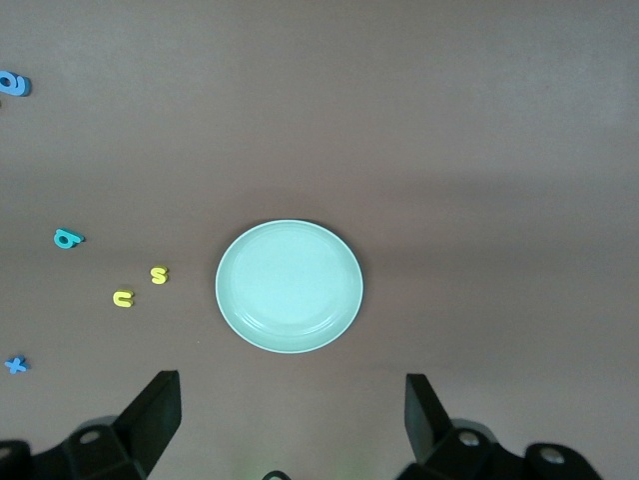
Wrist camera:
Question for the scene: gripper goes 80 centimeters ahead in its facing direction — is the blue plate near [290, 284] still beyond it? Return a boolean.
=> False
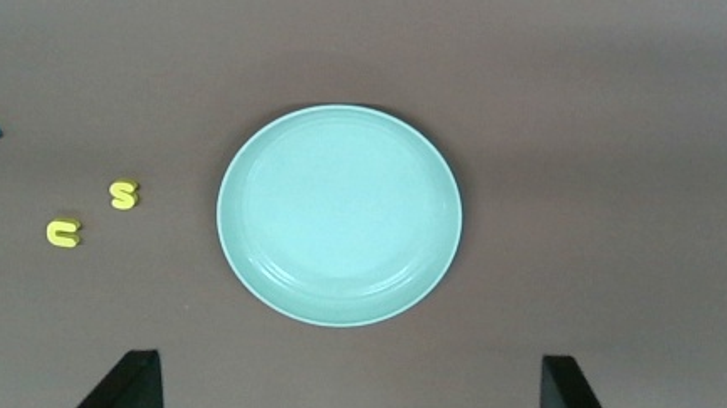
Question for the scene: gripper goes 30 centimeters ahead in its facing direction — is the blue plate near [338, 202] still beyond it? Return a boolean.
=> True
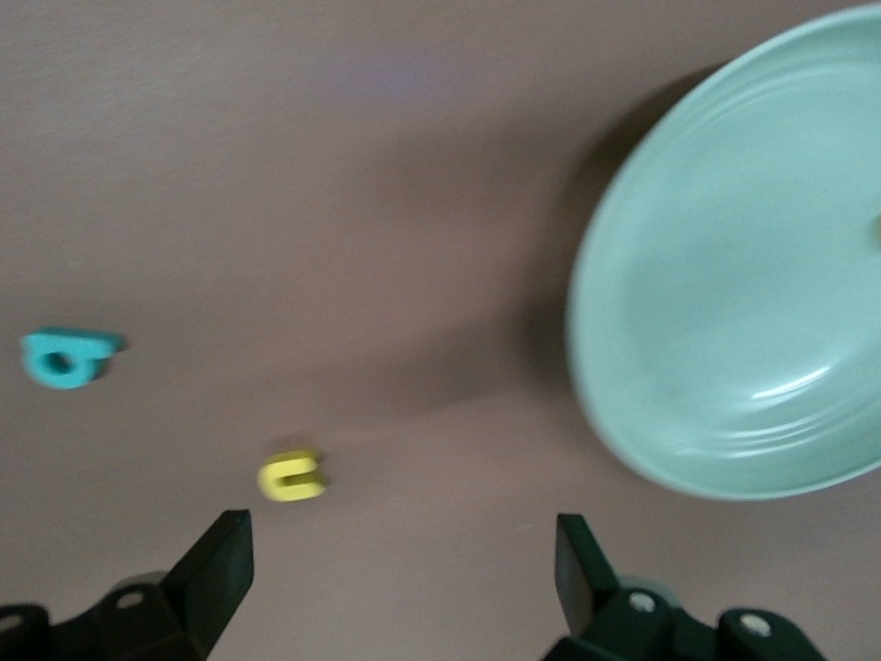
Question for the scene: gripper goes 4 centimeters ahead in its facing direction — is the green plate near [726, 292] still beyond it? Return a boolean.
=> True
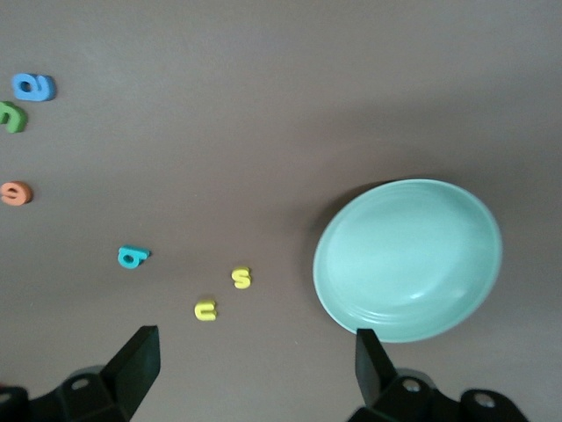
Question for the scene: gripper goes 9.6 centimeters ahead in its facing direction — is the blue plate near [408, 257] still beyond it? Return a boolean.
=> True
